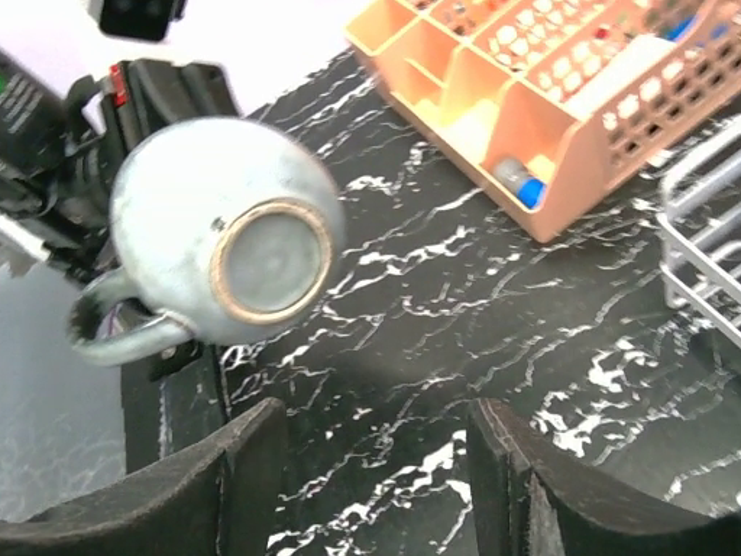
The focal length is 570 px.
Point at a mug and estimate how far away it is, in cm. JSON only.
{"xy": [227, 219], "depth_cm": 21.8}
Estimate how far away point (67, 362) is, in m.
0.703
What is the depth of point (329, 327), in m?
0.541
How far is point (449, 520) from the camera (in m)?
0.410
